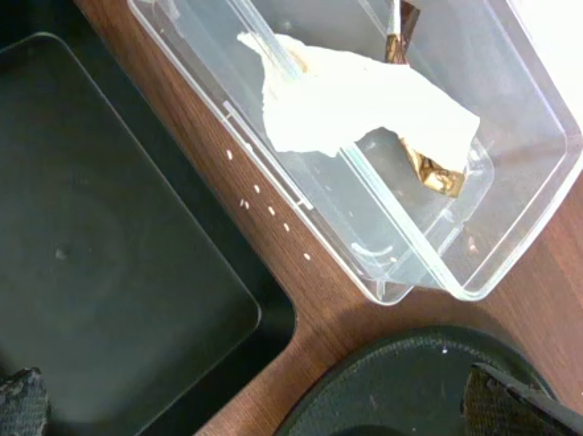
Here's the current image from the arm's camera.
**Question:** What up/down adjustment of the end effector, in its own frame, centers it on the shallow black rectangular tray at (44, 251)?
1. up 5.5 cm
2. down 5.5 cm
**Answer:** 2

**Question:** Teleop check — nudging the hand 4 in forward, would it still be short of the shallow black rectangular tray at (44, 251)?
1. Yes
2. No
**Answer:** 1

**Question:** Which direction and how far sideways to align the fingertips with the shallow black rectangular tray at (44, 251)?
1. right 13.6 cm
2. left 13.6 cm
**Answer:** 2

